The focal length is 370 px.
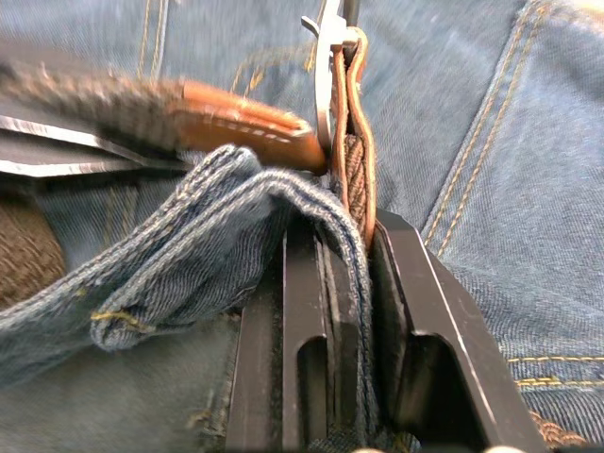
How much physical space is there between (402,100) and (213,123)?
0.088 m

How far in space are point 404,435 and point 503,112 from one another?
0.124 m

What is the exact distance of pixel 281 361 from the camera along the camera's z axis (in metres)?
0.055

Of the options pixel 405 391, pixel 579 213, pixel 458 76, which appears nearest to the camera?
pixel 405 391

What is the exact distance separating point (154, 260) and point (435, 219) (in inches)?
3.24

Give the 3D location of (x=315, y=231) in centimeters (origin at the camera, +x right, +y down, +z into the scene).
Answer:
(0.3, 0.2, 7.1)

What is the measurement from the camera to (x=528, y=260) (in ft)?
0.341

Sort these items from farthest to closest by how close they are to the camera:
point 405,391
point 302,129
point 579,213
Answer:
point 579,213 > point 302,129 > point 405,391

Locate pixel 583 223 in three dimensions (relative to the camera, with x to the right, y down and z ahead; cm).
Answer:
(8.6, 0.0, 11.1)

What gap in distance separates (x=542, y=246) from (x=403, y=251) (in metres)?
0.066

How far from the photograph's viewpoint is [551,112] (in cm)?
13.9

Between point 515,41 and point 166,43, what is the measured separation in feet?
0.505

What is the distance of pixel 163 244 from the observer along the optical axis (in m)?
0.070

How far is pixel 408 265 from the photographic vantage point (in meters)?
0.064

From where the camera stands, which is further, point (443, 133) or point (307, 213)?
point (443, 133)

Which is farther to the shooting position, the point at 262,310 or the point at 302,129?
the point at 302,129

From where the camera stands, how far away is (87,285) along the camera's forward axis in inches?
3.05

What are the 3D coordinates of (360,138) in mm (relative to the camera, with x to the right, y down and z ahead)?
(12, -18, 77)

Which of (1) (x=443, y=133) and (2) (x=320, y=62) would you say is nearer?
(2) (x=320, y=62)

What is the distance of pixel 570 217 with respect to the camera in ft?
0.369

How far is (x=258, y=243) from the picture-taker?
7.1 centimetres

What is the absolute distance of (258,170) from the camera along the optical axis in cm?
7.3

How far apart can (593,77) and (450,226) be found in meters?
0.098
